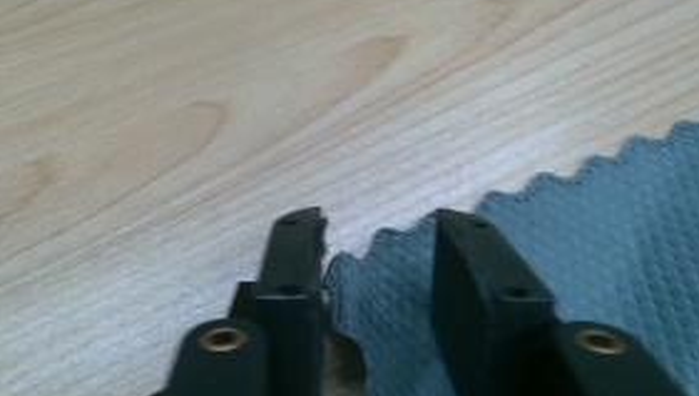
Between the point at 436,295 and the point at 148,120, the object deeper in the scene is the point at 148,120.
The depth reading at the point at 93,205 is 118 millimetres.
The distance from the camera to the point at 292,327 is 72 millimetres.
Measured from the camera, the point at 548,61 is 145 millimetres away.
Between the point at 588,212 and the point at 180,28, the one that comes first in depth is the point at 588,212.
